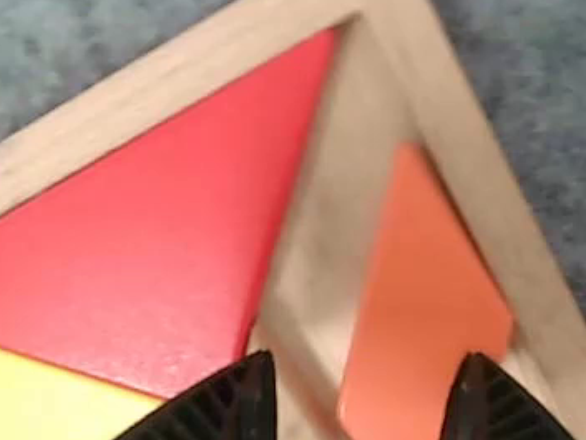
depth of the tray at 93,125
[A] 5.4 inches
[B] 10.6 inches
[A] 5.4 inches

does point 128,19 exceed 8.2 inches in distance from the camera
[A] Yes
[B] No
[B] No

How far does the camera sit from point 397,439?
[A] 3.1 inches
[B] 5.4 inches
[B] 5.4 inches

Give me the range from the camera to point 256,374.
[A] 4.7 inches
[B] 2.4 inches
[A] 4.7 inches

Report the depth value at point 377,437.
[A] 3.8 inches
[B] 5.4 inches
[B] 5.4 inches

Distance of point 377,437 relative to the tray at 93,125?
[A] 2.1 inches
[B] 4.4 inches
[C] 1.4 inches
[D] 3.0 inches
[D] 3.0 inches

